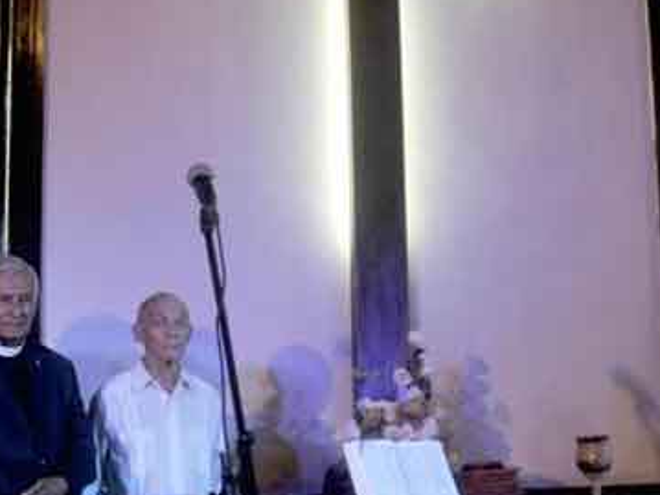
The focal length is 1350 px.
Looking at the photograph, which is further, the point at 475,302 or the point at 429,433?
the point at 475,302

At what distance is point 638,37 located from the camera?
5709mm

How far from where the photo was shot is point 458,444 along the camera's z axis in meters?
5.20

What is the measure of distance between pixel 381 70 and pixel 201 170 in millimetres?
1744

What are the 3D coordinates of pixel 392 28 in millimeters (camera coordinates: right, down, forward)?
(244, -856, 5283)

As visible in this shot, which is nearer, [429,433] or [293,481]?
[429,433]

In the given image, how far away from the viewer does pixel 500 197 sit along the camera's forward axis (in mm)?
5385

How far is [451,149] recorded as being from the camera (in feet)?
17.6

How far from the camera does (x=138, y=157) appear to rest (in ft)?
16.1

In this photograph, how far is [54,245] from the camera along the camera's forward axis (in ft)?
15.6

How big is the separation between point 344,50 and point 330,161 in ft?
1.46

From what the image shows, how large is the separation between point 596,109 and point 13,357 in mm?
2815

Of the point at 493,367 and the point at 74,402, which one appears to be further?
the point at 493,367

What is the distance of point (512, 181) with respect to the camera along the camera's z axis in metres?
5.41

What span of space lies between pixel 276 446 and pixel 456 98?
156 centimetres

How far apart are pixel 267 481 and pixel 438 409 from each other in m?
0.77

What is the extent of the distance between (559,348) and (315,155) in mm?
1234

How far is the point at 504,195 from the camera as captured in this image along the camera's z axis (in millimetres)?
5390

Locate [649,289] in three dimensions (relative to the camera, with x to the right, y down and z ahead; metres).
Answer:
(1.29, 0.17, 5.57)

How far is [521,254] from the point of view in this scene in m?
5.39

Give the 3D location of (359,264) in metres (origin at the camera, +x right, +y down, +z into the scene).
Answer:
(0.11, 0.06, 5.09)
